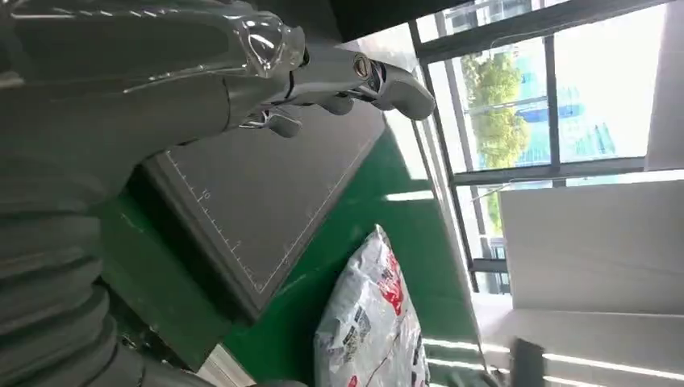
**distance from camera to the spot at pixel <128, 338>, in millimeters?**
approximately 241 mm

